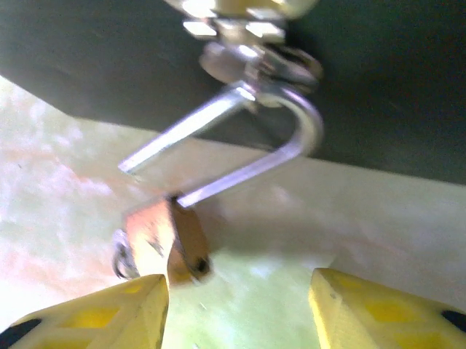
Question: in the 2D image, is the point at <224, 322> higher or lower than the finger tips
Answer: lower

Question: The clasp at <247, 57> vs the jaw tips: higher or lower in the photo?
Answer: higher

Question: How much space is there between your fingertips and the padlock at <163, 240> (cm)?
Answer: 2.9 cm

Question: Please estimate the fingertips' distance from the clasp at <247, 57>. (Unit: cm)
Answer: 7.0 cm

